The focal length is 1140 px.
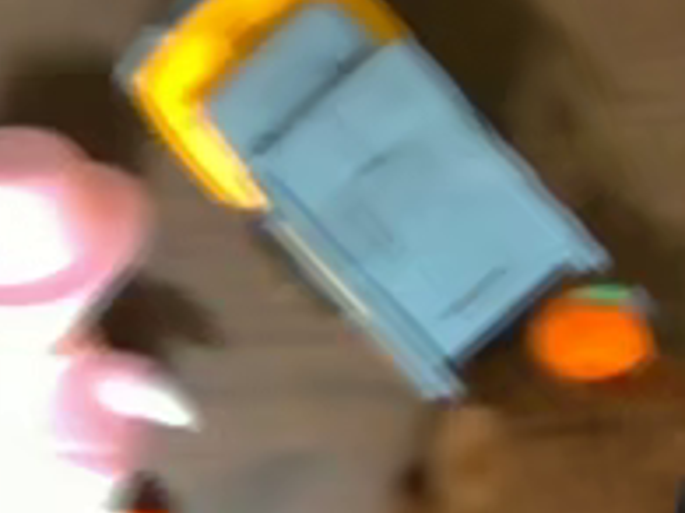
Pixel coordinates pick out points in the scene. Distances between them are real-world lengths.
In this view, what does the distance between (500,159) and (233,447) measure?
0.408ft

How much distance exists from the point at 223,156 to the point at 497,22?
0.097 m

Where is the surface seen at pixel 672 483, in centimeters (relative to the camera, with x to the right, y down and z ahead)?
(7.1, 4.9, 27.9)

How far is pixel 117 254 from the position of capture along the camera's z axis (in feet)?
0.874

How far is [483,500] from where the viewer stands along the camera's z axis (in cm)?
28.6

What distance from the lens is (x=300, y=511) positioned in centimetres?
33.0

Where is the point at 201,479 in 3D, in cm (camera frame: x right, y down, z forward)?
(-4.0, 6.2, 32.5)

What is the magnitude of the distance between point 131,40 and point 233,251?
6.4cm

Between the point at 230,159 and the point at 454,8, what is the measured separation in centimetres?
9.3

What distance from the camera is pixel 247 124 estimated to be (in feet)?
0.791

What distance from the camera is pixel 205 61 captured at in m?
0.258

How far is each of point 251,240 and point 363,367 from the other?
4.7 centimetres

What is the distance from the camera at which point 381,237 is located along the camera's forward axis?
0.805 feet

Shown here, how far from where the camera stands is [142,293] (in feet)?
1.027

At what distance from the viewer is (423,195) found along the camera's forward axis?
0.244m

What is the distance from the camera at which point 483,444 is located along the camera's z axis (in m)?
0.290

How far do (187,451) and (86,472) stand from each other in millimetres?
50

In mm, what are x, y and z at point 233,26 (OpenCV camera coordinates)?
(-25, -52, 258)
